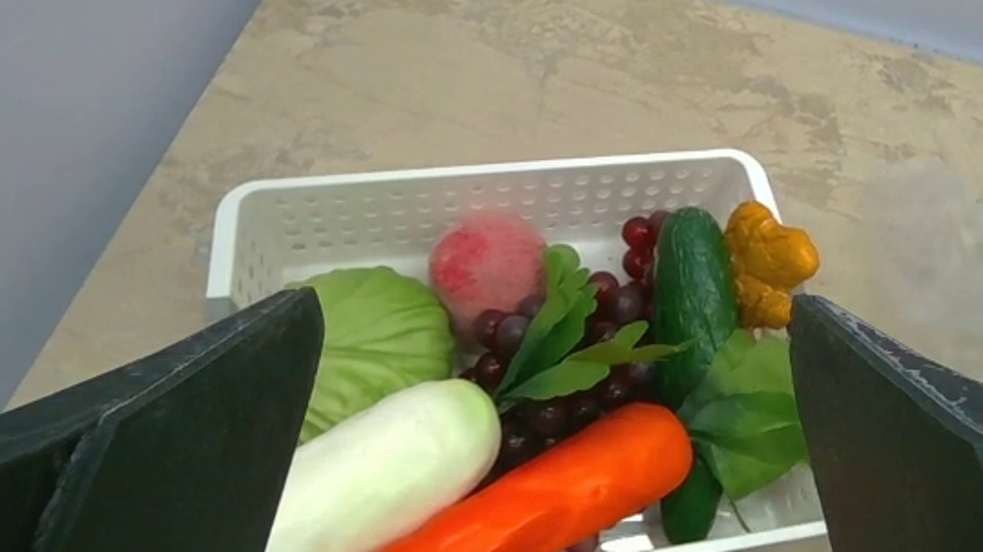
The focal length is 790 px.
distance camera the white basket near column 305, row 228 43.9 cm from the camera.
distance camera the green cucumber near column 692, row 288 40.3 cm from the camera.
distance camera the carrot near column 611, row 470 34.1 cm from the camera.
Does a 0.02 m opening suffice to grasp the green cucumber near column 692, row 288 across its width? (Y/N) N
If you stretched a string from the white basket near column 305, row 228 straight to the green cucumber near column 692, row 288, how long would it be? roughly 21.6 cm
